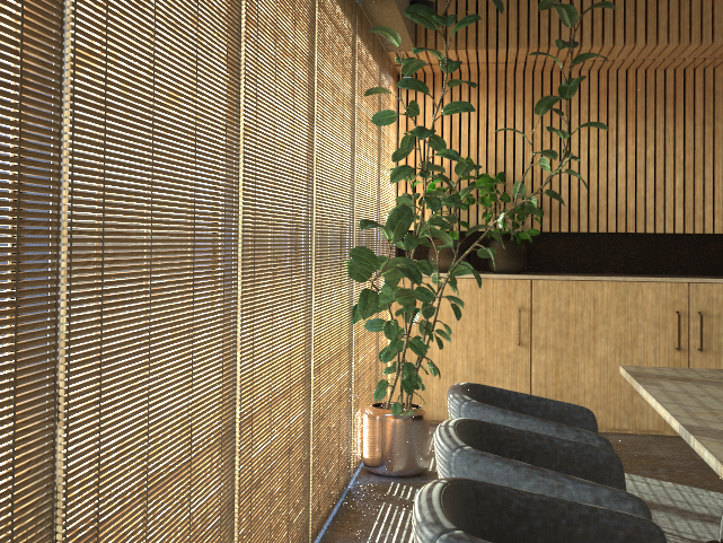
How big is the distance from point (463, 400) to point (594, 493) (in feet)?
3.54

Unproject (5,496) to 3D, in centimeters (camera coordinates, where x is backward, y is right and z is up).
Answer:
(-180, -64, -41)

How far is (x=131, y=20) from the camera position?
2378mm

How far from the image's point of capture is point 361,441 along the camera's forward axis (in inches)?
271

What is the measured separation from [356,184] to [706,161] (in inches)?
151

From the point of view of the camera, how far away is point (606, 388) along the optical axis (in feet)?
27.5

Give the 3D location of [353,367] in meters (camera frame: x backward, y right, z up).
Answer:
(-6.44, -0.05, -0.61)

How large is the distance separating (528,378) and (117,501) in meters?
6.40

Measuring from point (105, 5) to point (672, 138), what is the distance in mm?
7413

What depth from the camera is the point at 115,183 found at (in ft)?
7.50

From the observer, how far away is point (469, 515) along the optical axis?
265 centimetres

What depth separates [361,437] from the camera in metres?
6.87

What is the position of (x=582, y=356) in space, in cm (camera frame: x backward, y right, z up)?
(-840, 180, -69)

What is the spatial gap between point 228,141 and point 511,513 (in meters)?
1.47

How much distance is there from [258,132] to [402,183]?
5498 millimetres

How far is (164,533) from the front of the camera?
271 centimetres

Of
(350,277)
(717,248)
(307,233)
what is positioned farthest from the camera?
(717,248)

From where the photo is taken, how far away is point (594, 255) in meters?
9.15

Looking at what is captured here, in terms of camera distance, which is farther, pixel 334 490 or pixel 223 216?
pixel 334 490

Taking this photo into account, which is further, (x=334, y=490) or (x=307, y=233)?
(x=334, y=490)

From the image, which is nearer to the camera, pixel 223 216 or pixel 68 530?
pixel 68 530

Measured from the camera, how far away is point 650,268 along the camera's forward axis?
9.09m

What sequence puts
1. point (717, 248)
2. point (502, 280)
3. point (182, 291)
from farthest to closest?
point (717, 248), point (502, 280), point (182, 291)
